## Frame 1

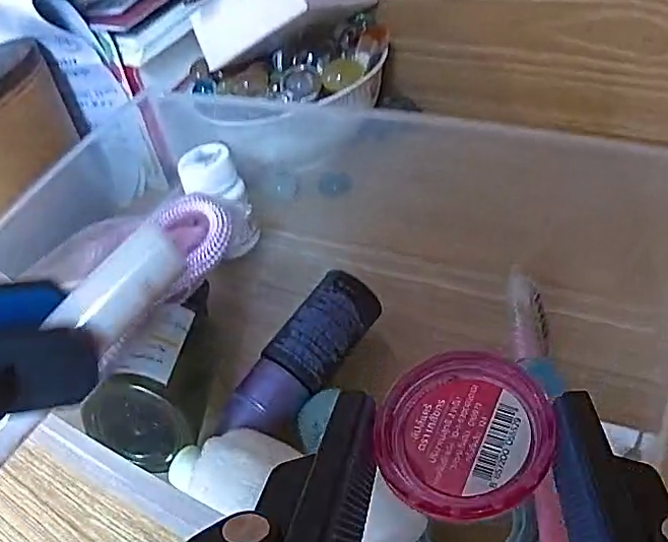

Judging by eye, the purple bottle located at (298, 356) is 21.7 centimetres from the camera.
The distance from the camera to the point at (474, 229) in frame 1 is 24.8 centimetres.
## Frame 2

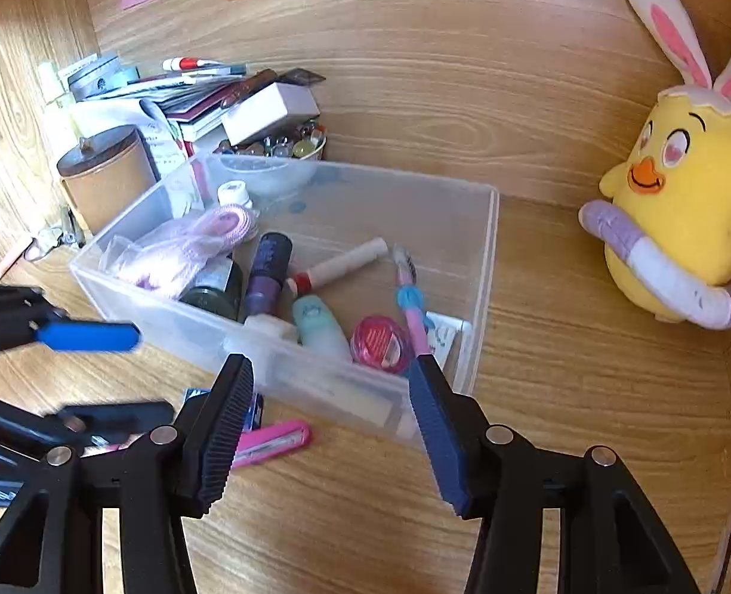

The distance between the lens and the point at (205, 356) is 20.4 centimetres.
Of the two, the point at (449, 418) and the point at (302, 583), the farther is the point at (302, 583).
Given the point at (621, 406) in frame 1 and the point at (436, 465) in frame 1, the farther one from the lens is the point at (621, 406) in frame 1.
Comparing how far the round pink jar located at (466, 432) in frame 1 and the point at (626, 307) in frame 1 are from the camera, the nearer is the round pink jar located at (466, 432) in frame 1.
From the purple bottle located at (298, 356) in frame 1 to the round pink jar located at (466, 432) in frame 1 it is 10.7 centimetres.
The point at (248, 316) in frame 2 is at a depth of 20.7 centimetres.
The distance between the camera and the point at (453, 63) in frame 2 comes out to 27.9 centimetres.
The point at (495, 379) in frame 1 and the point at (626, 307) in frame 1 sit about 13.3 centimetres from each other.
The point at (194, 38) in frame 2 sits 32.0 centimetres from the camera.
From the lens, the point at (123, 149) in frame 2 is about 25.5 centimetres away.
